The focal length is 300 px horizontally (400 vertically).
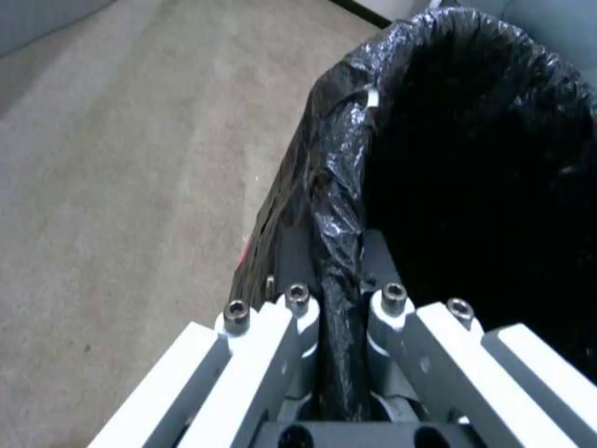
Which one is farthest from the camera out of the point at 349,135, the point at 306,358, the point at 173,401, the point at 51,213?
the point at 51,213

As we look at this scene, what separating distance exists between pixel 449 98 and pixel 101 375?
472mm

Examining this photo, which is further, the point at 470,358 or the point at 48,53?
the point at 48,53

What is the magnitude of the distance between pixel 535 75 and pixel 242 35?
41.88 inches

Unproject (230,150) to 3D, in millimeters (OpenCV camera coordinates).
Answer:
(-165, -130, 732)

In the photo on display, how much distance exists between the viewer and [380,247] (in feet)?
0.332

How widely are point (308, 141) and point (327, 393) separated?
7.0cm

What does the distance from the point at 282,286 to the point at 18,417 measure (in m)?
0.450

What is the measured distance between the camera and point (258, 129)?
32.27 inches

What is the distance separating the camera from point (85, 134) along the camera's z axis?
23.31 inches

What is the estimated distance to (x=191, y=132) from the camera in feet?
2.344

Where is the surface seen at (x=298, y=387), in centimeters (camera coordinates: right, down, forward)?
(0.0, 3.4, 8.4)

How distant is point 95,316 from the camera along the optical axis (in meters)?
0.442

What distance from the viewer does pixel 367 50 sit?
0.399 feet

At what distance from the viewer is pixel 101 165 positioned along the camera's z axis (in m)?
0.570

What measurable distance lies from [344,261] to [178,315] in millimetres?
462

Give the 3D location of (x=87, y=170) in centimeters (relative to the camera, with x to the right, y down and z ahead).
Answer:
(-38.7, -7.1, 55.3)

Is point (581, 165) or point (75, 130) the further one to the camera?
point (75, 130)

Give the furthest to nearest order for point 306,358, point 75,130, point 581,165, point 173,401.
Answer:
point 75,130 → point 581,165 → point 306,358 → point 173,401

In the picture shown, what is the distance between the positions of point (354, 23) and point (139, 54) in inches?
47.55

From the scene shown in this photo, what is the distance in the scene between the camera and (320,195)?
98 millimetres

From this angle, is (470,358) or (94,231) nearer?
(470,358)

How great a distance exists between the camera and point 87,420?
37.8 centimetres
